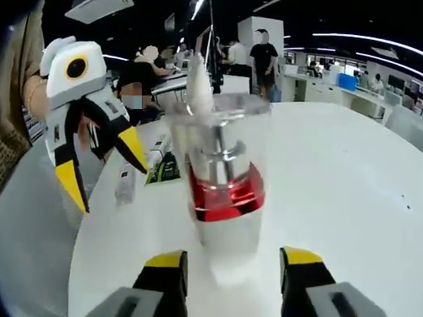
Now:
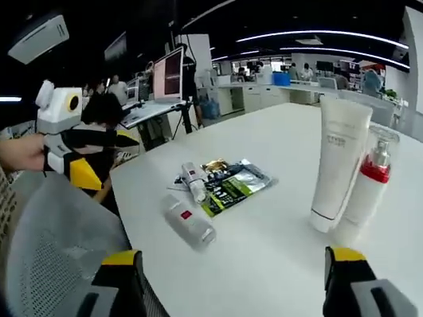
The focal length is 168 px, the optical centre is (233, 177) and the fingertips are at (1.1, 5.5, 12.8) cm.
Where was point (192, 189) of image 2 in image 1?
[148, 157]
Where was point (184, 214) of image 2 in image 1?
[123, 174]
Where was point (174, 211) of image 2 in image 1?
[122, 170]
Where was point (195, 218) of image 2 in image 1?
[125, 179]
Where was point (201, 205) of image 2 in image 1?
[149, 172]
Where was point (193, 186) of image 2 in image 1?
[149, 155]
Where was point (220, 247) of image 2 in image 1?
[132, 209]
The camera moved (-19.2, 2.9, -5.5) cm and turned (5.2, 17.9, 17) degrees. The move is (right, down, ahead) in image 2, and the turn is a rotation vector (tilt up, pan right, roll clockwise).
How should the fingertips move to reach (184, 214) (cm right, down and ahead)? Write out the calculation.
In image 1: (123, 174)
Lens distortion: too large to triangulate
Depth by eye: about 24.5 cm
Right of the camera: about -7.5 cm
Down from the camera: about 5.7 cm
Offset = (right, down, depth) - fingertips = (-7.5, 5.7, 24.5) - (1.1, 5.5, 12.8) = (-8.6, 0.2, 11.7) cm
If I closed now, would that point be between the fingertips? no
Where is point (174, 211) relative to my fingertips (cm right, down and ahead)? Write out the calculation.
In image 1: (122, 170)
Lens distortion: too large to triangulate
Depth by eye: about 25.5 cm
Right of the camera: about -9.5 cm
Down from the camera: about 5.5 cm
Offset = (right, down, depth) - fingertips = (-9.5, 5.5, 25.5) - (1.1, 5.5, 12.8) = (-10.6, 0.0, 12.7) cm
If I closed now, would that point be between the fingertips? no
